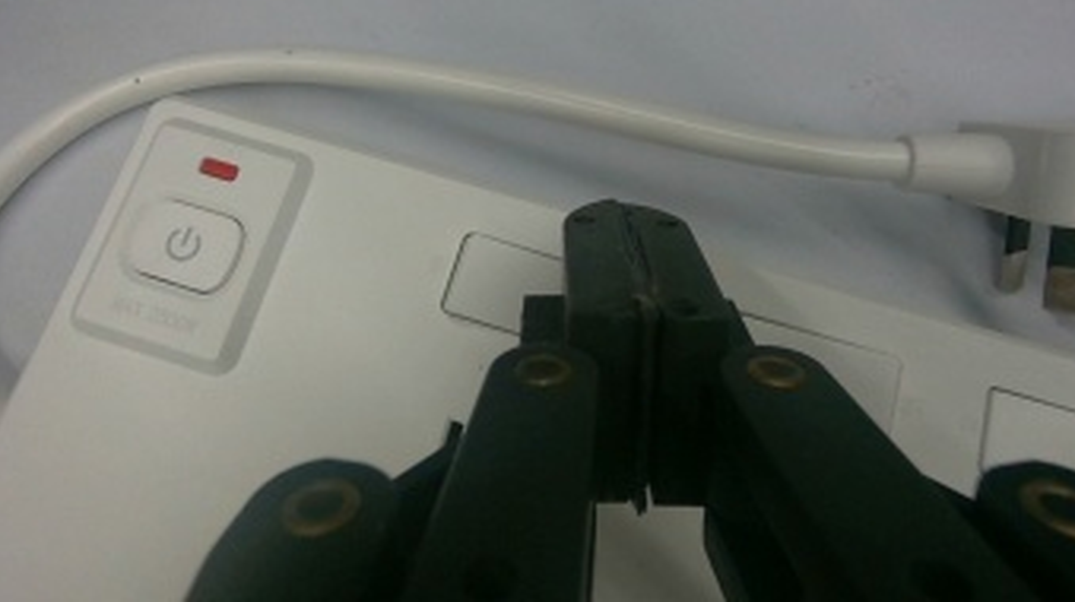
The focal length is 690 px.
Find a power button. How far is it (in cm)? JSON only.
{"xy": [185, 239], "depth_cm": 11.3}
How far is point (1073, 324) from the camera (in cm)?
13.6
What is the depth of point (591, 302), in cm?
7.5
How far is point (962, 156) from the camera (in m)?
0.120
